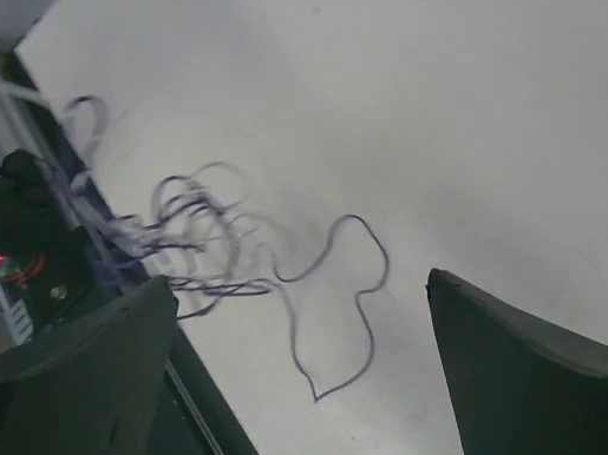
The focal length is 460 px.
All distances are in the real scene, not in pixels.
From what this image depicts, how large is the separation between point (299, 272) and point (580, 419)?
0.972ft

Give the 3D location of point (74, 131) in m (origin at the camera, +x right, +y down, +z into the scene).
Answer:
(-0.245, -0.103, 0.491)

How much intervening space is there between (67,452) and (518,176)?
31.0 cm

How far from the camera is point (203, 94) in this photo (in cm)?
43.3

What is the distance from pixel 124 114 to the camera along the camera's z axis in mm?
467

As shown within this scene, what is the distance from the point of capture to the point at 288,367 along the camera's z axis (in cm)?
35.0

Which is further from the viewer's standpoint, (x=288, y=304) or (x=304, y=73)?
(x=304, y=73)

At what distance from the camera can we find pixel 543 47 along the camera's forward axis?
324 millimetres

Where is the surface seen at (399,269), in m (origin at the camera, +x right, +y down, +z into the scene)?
(0.069, 0.030, 0.333)

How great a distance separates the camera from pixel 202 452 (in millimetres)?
362

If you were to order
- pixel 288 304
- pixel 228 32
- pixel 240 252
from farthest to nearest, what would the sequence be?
1. pixel 228 32
2. pixel 240 252
3. pixel 288 304

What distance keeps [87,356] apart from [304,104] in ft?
1.080

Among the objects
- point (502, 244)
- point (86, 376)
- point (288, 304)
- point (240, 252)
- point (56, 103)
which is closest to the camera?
point (86, 376)

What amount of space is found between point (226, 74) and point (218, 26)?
0.055 m

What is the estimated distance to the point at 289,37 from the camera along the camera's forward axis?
40.8 cm

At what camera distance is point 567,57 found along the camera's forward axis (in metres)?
0.316

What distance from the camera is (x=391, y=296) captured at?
1.087ft

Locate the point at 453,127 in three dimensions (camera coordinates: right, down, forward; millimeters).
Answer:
(110, -73, 337)

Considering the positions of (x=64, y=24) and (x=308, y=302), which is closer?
(x=308, y=302)

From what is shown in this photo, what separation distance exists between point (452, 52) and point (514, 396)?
1.036 ft

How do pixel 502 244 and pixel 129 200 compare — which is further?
pixel 129 200

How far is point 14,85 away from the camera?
21.74 inches

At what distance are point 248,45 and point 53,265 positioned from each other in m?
0.283
